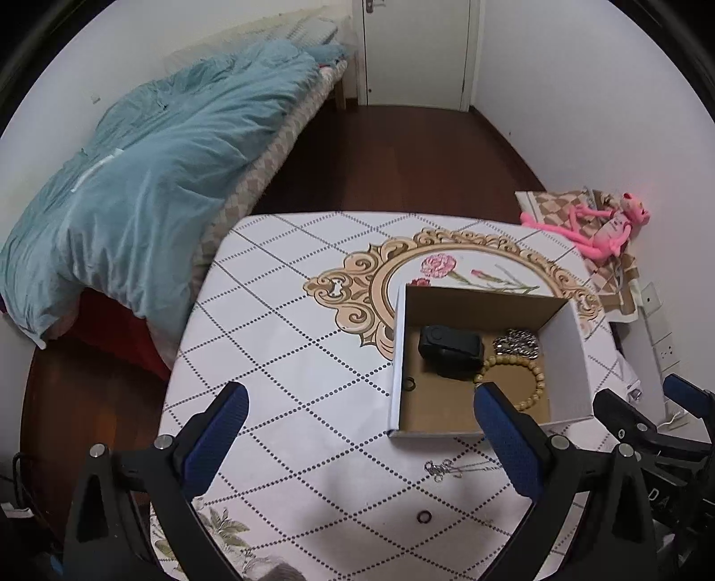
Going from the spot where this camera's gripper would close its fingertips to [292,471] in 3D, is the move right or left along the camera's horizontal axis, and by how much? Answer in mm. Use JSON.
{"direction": "left", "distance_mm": 61}

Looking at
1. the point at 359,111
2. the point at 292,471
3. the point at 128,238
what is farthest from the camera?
the point at 359,111

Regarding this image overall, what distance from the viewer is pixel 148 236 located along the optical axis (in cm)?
24.8

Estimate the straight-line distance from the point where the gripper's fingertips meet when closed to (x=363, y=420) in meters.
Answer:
0.129

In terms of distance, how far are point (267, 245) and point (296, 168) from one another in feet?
3.721

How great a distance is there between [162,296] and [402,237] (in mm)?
317

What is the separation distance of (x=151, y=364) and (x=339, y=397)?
0.399m

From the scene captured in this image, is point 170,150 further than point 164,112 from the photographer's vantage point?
No

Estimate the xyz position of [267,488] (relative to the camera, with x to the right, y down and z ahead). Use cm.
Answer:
(-8.4, 17.0, 20.1)

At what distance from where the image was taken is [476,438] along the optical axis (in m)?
0.219

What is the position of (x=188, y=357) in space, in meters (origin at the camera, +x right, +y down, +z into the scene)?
(-0.199, 0.063, 0.273)

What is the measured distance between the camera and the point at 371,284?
317mm

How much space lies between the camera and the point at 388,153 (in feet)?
4.407

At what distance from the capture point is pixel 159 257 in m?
0.260

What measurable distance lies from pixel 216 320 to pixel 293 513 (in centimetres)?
23.1

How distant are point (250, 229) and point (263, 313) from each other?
158mm

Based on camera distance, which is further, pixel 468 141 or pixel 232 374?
pixel 468 141

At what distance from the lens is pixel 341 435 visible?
229 mm

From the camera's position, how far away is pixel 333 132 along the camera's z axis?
154.4 centimetres

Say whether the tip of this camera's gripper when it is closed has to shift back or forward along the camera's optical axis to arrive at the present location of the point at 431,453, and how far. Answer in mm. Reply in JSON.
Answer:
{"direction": "forward", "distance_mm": 85}

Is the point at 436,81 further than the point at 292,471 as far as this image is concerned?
Yes

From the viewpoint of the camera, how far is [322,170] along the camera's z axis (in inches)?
49.76

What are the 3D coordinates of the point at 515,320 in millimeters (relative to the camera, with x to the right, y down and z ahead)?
(165, 18, 255)

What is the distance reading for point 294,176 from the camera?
124.7 cm

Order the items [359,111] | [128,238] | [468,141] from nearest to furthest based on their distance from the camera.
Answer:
[128,238] → [468,141] → [359,111]

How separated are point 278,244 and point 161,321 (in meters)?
0.189

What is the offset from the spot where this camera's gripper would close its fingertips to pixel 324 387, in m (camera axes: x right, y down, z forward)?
(-0.033, 0.046, 0.125)
